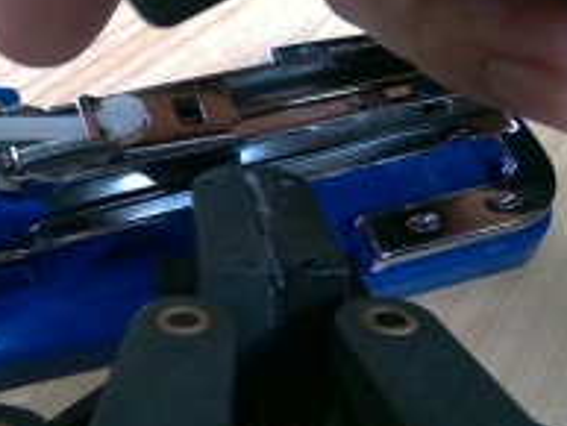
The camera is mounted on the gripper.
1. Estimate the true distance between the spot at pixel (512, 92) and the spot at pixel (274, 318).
38 mm
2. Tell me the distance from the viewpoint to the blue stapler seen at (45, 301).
98 mm
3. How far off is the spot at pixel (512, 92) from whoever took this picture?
79 mm
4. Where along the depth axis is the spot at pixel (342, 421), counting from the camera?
72 mm
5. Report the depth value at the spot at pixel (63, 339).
96 mm
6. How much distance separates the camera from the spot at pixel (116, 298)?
101 mm
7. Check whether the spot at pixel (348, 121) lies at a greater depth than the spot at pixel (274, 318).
Yes
